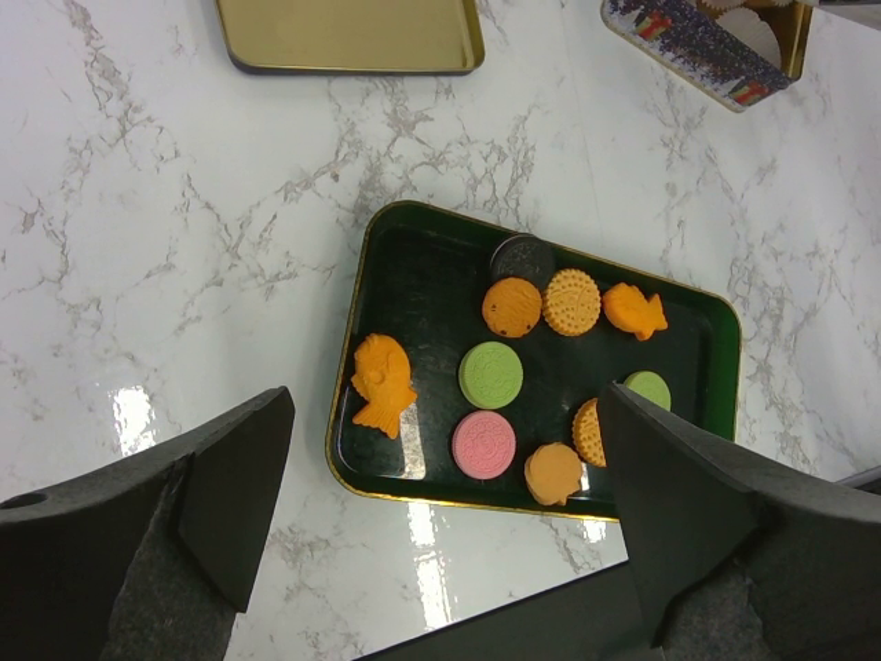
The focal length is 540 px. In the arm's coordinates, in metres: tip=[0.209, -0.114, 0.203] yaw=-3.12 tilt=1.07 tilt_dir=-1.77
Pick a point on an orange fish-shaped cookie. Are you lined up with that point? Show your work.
Orange fish-shaped cookie: at (380, 379)
Where the gripper would land if lowered vertically: (336, 406)
Error right in the image: about 0.026 m
Error up in the image: about 0.016 m
Image right, in the arm's axes = (cos(yaw), sin(yaw)) = (cos(-3.12), sin(-3.12)) = (-1.000, -0.022)
Image up, in the arm's axes = (-sin(yaw), cos(yaw)) = (0.022, -1.000)
Move = error right * image right + error up * image up = 0.026 * (-1.000, -0.022) + 0.016 * (0.022, -1.000) = (-0.026, -0.017) m
Goal = tip + move = (0.209, -0.114) + (-0.026, -0.017) = (0.183, -0.131) m
Length of the move = sqrt((-0.026)^2 + (-0.017)^2) = 0.031 m
Lined up (within 0.02 m)? 0.031 >= 0.02, so no
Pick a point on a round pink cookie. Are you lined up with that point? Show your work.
Round pink cookie: at (485, 444)
Where the gripper would land if lowered vertically: (336, 406)
Error right in the image: about 0.100 m
Error up in the image: about -0.024 m
Image right, in the arm's axes = (cos(yaw), sin(yaw)) = (cos(-3.12), sin(-3.12)) = (-1.000, -0.022)
Image up, in the arm's axes = (-sin(yaw), cos(yaw)) = (0.022, -1.000)
Move = error right * image right + error up * image up = 0.100 * (-1.000, -0.022) + (-0.024) * (0.022, -1.000) = (-0.101, 0.022) m
Goal = tip + move = (0.209, -0.114) + (-0.101, 0.022) = (0.108, -0.092) m
Length of the move = sqrt((-0.101)^2 + 0.022^2) = 0.103 m
Lined up (within 0.02 m)? 0.103 >= 0.02, so no
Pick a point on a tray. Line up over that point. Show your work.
Tray: at (273, 35)
Where the gripper would land if lowered vertically: (336, 406)
Error right in the image: about -0.044 m
Error up in the image: about 0.232 m
Image right, in the arm's axes = (cos(yaw), sin(yaw)) = (cos(-3.12), sin(-3.12)) = (-1.000, -0.022)
Image up, in the arm's axes = (-sin(yaw), cos(yaw)) = (0.022, -1.000)
Move = error right * image right + error up * image up = -0.044 * (-1.000, -0.022) + 0.232 * (0.022, -1.000) = (0.049, -0.231) m
Goal = tip + move = (0.209, -0.114) + (0.049, -0.231) = (0.258, -0.345) m
Length of the move = sqrt(0.049^2 + (-0.231)^2) = 0.236 m
Lined up to begin with (within 0.02 m)? 0.236 >= 0.02, so no
